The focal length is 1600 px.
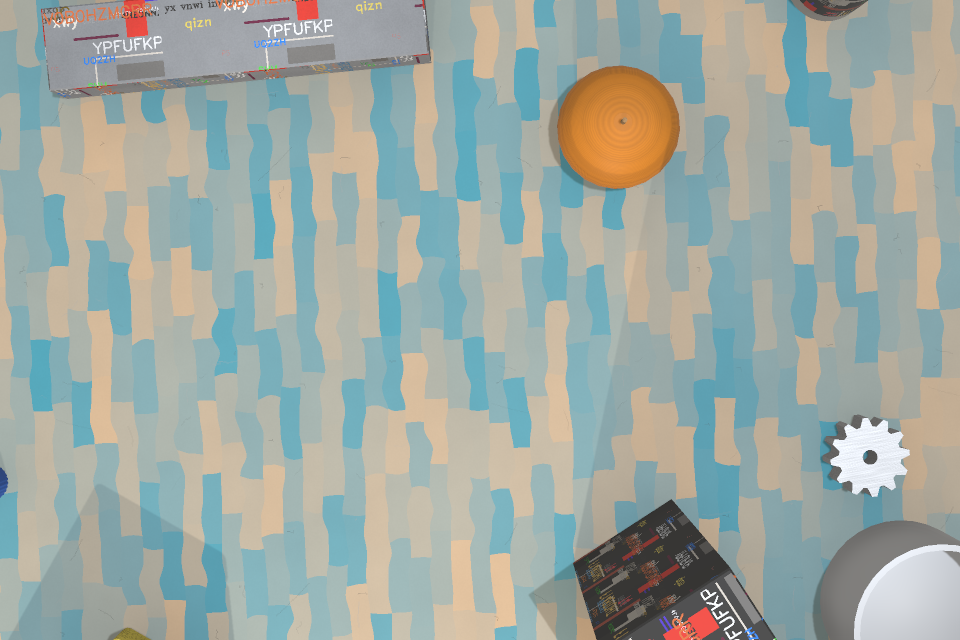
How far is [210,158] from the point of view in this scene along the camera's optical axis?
2.774ft

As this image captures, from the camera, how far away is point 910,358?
2.777 feet

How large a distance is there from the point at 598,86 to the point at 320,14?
145mm

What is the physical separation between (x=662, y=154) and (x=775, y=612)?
0.25m

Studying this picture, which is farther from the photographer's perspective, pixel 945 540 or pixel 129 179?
pixel 129 179

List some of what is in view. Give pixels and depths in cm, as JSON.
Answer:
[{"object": "gear", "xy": [876, 460], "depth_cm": 82.8}]

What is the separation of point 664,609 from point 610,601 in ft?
0.24

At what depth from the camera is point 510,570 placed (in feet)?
2.79

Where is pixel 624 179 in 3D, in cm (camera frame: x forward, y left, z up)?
(80.2, -7.2, 7.0)

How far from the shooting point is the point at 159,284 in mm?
847

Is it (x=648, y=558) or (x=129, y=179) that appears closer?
(x=648, y=558)

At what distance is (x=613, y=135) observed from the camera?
78.8 cm

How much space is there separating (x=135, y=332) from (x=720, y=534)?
0.33 metres

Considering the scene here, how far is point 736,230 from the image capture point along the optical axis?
845 mm

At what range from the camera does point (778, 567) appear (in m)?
0.85

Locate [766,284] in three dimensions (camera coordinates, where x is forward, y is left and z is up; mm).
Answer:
(846, -151, 19)

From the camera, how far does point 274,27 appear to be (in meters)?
0.81

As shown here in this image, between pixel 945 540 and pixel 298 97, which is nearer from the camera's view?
pixel 945 540
